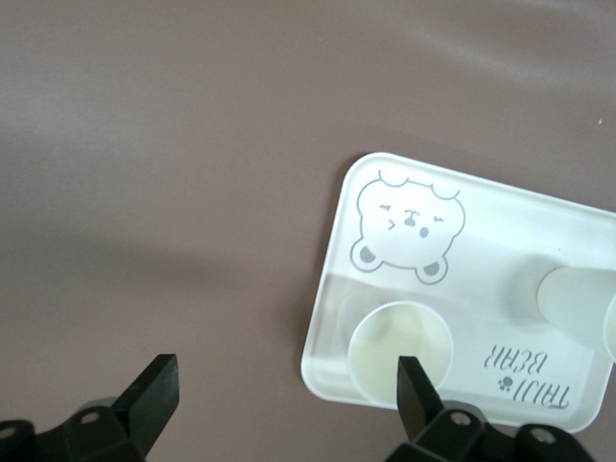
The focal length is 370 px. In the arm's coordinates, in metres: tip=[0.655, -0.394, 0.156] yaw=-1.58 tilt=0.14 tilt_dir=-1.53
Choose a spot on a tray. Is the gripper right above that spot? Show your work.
Tray: at (479, 252)
Going straight down, the gripper lands at: (272, 292)
Error right in the image: about 0.191 m
Error up in the image: about 0.029 m
Image right, in the arm's axes = (cos(yaw), sin(yaw)) = (cos(-1.58), sin(-1.58)) = (-0.009, -1.000)
Image up, in the arm's axes = (-sin(yaw), cos(yaw)) = (1.000, -0.009)
Move = error right * image right + error up * image up = 0.191 * (-0.009, -1.000) + 0.029 * (1.000, -0.009) = (0.027, -0.191) m
Goal = tip + move = (0.655, -0.394) + (0.027, -0.191) = (0.682, -0.585) m
Distance to move = sqrt(0.027^2 + (-0.191)^2) = 0.193 m
Lined up (within 0.02 m)? 0.193 >= 0.02, so no
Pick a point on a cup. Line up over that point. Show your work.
Cup: at (402, 327)
Going straight down, the gripper lands at: (272, 292)
Error right in the image: about 0.116 m
Error up in the image: about -0.038 m
Image right, in the arm's axes = (cos(yaw), sin(yaw)) = (cos(-1.58), sin(-1.58)) = (-0.009, -1.000)
Image up, in the arm's axes = (-sin(yaw), cos(yaw)) = (1.000, -0.009)
Move = error right * image right + error up * image up = 0.116 * (-0.009, -1.000) + (-0.038) * (1.000, -0.009) = (-0.039, -0.116) m
Goal = tip + move = (0.655, -0.394) + (-0.039, -0.116) = (0.616, -0.510) m
Distance to move = sqrt((-0.039)^2 + (-0.116)^2) = 0.122 m
Lined up already (within 0.02 m)? 0.122 >= 0.02, so no
